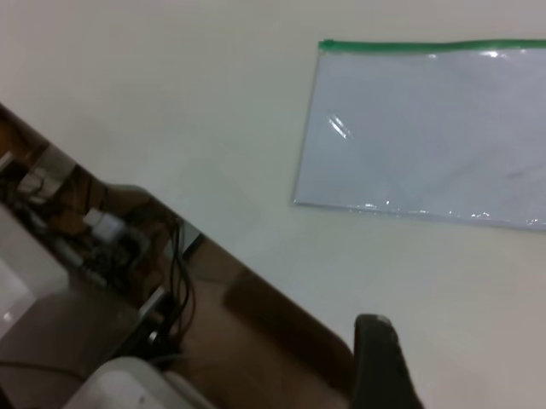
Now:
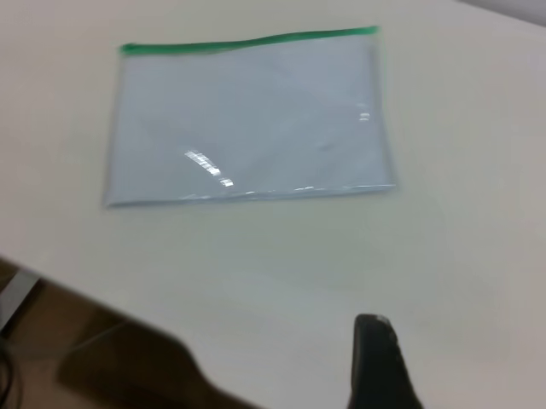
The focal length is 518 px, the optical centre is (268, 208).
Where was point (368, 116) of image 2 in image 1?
out of view
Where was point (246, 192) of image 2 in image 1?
[422, 211]
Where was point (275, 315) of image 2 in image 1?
[433, 338]
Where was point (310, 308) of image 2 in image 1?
[469, 339]
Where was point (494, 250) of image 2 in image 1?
out of view
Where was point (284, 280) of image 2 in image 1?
[446, 306]
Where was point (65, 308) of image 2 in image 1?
hidden
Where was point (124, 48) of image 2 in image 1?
[323, 45]
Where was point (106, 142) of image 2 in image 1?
[296, 141]
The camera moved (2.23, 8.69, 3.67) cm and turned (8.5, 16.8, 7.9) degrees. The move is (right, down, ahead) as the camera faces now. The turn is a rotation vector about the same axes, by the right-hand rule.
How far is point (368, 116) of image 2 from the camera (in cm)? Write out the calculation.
Same point in image 1: out of view, so can't triangulate
Depth ≈ 55.1 cm
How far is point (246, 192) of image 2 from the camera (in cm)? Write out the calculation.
Same point in image 1: (422, 211)
Lens distortion: small
Without the rotation = (422, 211) rotated by (-8.5, -16.8, -7.9) degrees = (271, 277)
Parallax in y = 277 - 192 = 85 px
Pixels from centre = 277 - 208 = 69 px
Depth = (focal length · move down - pixels from centre · move ahead) / parallax = (518 · 8.69 - 69 · 3.67) / 85 = (4501.42 - 253.23) / 85 = 4248.19 / 85 = 50.0 cm
